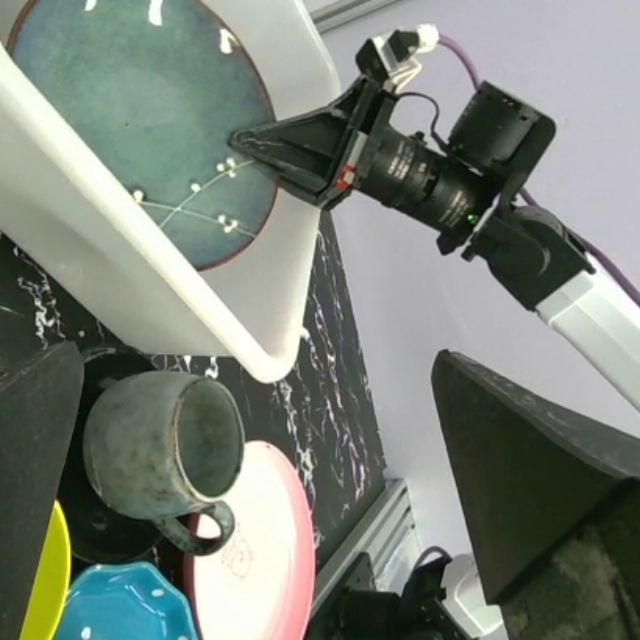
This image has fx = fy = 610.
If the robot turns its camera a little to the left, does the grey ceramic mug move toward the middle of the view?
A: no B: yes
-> B
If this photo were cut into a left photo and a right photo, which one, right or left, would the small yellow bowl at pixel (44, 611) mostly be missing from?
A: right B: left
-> A
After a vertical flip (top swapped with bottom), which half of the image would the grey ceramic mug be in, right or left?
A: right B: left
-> B
